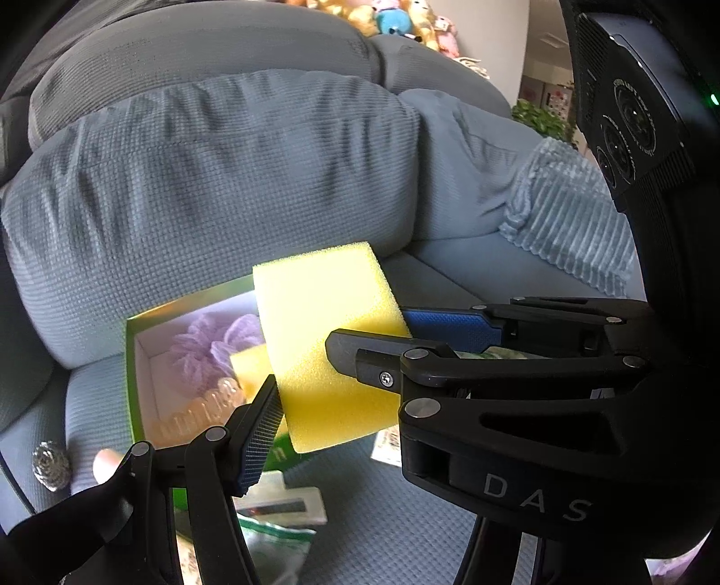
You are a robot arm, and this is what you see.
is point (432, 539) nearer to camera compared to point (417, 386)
nope

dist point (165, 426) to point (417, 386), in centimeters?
It comes to 23.2 centimetres.

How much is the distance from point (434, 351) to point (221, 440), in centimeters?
6.7 centimetres

